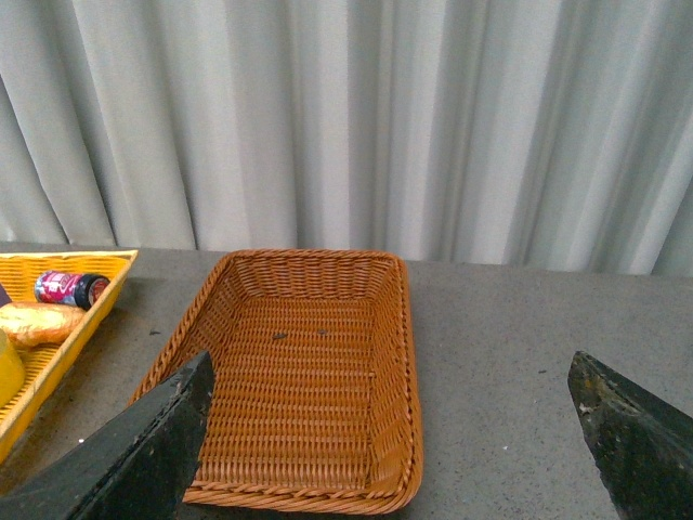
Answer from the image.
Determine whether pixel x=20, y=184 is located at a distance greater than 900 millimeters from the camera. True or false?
False.
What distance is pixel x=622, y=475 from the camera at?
Roughly 81 millimeters.
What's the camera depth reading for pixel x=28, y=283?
Roughly 607 millimeters.
